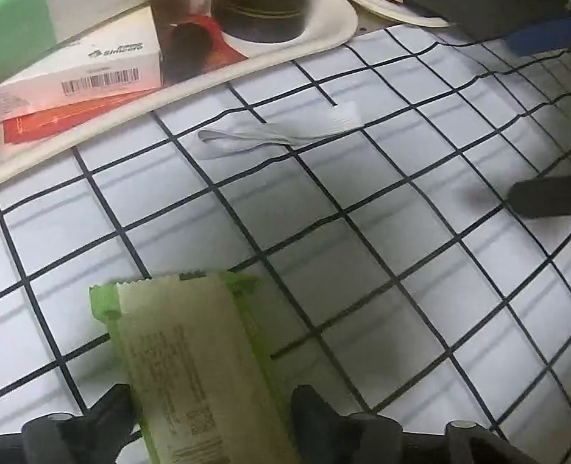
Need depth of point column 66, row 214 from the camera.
18.7cm, roughly.
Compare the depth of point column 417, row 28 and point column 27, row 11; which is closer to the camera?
Point column 27, row 11 is nearer.
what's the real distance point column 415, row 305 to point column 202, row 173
roughly 11.5cm
